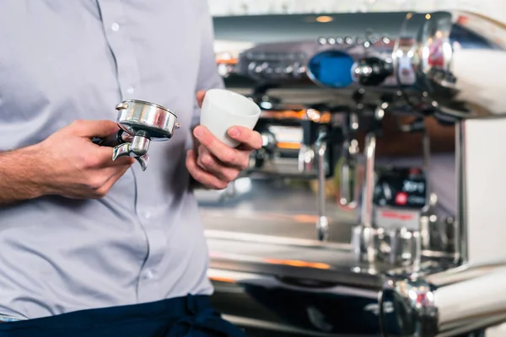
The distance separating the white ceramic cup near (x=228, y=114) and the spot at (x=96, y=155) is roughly 0.17 m.
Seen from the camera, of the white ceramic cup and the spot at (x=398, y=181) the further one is the spot at (x=398, y=181).
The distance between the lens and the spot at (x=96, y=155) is 1.37 m.
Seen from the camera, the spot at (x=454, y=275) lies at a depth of 1.62 m.
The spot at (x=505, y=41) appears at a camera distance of 1.70 m.
